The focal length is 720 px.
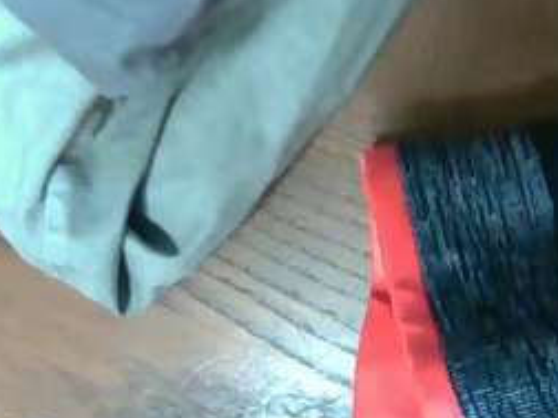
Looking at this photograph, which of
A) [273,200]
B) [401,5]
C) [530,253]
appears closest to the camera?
[530,253]

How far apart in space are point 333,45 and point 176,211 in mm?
64

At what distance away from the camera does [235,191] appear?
20.1 centimetres

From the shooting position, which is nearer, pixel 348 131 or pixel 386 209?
pixel 386 209

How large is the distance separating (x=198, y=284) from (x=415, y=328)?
8.7 cm

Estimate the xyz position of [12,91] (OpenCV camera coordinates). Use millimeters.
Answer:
(-71, -31, 194)

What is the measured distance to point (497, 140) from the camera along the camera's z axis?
18.7 cm

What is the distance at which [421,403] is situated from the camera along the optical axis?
15.7 cm

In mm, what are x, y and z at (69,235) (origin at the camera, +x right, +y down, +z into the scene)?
(-59, 7, 206)

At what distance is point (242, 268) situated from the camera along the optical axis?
226mm

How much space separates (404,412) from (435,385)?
0.066 ft

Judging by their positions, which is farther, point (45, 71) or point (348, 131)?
point (348, 131)

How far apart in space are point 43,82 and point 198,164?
4.6cm

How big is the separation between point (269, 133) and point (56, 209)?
0.064 metres

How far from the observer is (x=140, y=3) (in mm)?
152

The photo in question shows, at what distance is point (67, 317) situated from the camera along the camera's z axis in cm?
24.4

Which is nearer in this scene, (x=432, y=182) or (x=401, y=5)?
(x=432, y=182)

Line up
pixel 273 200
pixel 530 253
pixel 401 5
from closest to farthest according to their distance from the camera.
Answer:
1. pixel 530 253
2. pixel 401 5
3. pixel 273 200

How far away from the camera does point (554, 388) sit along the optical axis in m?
0.150

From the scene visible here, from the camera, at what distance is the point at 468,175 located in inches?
7.15

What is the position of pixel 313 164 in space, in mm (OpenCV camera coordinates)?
(11, -13, 218)

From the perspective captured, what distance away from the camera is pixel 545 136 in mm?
188

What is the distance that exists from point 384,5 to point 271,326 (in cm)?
10.2
